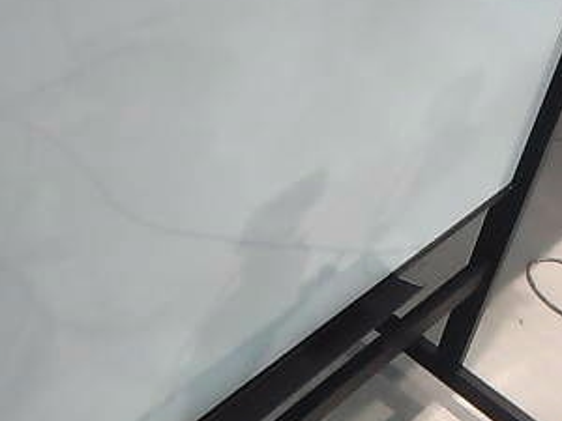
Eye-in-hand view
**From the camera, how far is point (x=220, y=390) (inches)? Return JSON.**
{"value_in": 27.8}

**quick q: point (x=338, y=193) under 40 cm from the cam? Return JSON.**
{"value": false}

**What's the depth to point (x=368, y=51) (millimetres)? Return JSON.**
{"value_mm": 598}

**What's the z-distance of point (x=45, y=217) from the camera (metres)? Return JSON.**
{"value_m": 0.442}

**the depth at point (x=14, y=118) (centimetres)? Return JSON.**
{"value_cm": 39.3}

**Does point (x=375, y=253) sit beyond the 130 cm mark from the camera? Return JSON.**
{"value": false}

